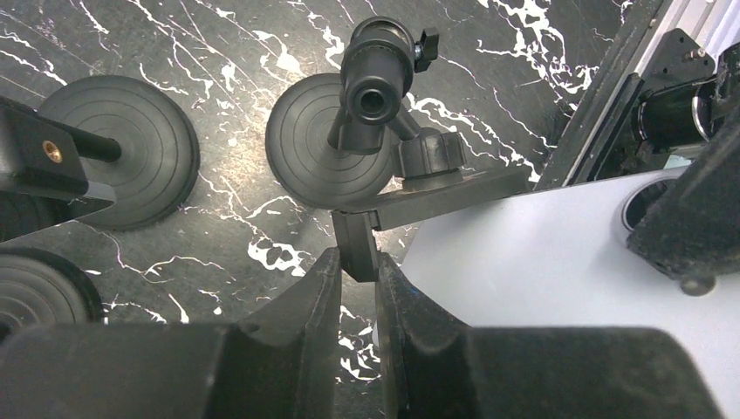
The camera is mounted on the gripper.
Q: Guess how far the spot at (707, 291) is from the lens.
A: 0.069m.
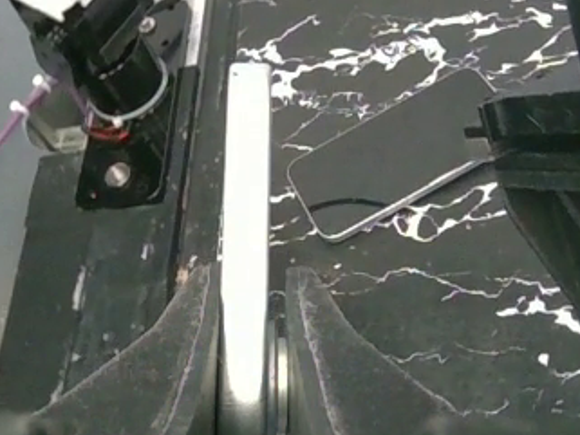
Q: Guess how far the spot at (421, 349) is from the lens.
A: 0.454m.
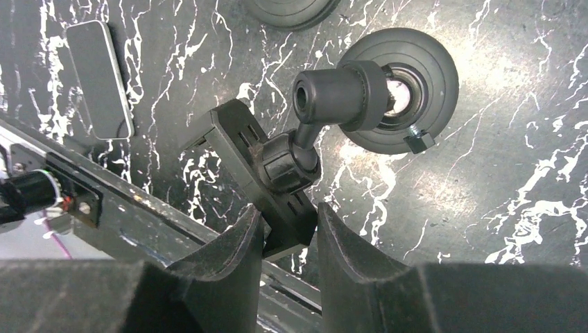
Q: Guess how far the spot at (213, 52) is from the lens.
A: 0.332m.
